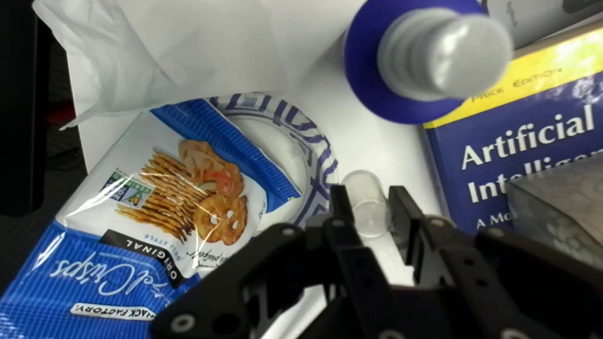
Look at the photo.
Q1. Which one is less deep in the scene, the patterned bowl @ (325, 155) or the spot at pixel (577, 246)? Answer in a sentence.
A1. Between the patterned bowl @ (325, 155) and the spot at pixel (577, 246), the one closer to the camera is the spot at pixel (577, 246).

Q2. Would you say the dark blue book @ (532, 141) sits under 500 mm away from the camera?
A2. yes

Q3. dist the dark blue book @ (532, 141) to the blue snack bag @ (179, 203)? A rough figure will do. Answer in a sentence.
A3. Taking depth into account, the dark blue book @ (532, 141) and the blue snack bag @ (179, 203) are 232 mm apart.

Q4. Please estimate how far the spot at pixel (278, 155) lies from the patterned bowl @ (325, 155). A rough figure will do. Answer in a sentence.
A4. distance from the spot at pixel (278, 155) to the patterned bowl @ (325, 155) is roughly 54 mm

